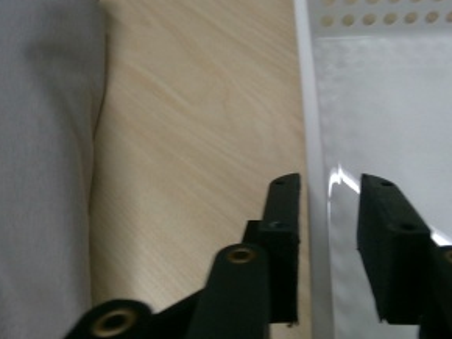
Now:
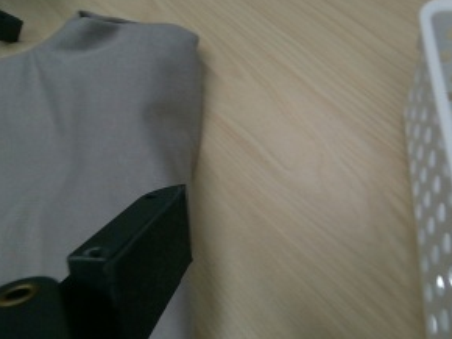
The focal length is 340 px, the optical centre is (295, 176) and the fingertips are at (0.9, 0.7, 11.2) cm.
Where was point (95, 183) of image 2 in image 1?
out of view
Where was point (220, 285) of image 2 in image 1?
[126, 215]
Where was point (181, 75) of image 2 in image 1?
[76, 21]
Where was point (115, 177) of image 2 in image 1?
out of view
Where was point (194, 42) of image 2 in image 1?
out of view
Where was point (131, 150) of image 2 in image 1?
[12, 86]
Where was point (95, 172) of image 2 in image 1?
out of view
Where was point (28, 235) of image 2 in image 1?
out of view
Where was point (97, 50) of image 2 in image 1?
out of view
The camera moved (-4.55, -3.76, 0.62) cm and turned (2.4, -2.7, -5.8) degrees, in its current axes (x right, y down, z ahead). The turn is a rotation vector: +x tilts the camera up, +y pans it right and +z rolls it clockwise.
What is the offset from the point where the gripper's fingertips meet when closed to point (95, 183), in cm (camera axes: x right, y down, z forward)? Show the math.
In image 1: out of view, so can't triangulate
Depth ≈ 16.5 cm
Right of the camera = (x − centre x) × depth / focal length = (95 − 295) × 16.5 / 340 = -9.7 cm
Down from the camera = (y − centre y) × depth / focal length = (183 − 176) × 16.5 / 340 = 0.3 cm
Offset = (right, down, depth) − fingertips = (-9.7, 0.3, 16.5) − (0.9, 0.7, 11.2) = (-10.6, -0.4, 5.3) cm
If I closed now, would that point be between the fingertips? no
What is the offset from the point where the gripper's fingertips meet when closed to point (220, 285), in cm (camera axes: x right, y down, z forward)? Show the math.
In image 1: (126, 215)
Lens distortion: small
Corrected for the turn = (126, 215) rotated by (-2.4, 2.7, 5.8) degrees = (141, 212)
Parallax in x = 141 − 220 = -79 px
Pixels from centre = 141 − 295 = -154 px
Depth = (focal length × move right − pixels from centre × move ahead) / parallax = (340 × (-4.55) − (-154) × 0.62) / (-79) = (-1547 − (-95.48)) / (-79) = -1451.52 / (-79) = 18.4 cm
Right of the camera = (x − centre x) × depth / focal length = (220 − 295) × 18.4 / 340 = -4.1 cm
Down from the camera = (y − centre y) × depth / focal length = (285 − 176) × 18.4 / 340 = 5.9 cm
Offset = (right, down, depth) − fingertips = (-4.1, 5.9, 18.4) − (0.9, 0.7, 11.2) = (-5.0, 5.2, 7.2) cm
If I closed now, would that point be between the fingertips? no
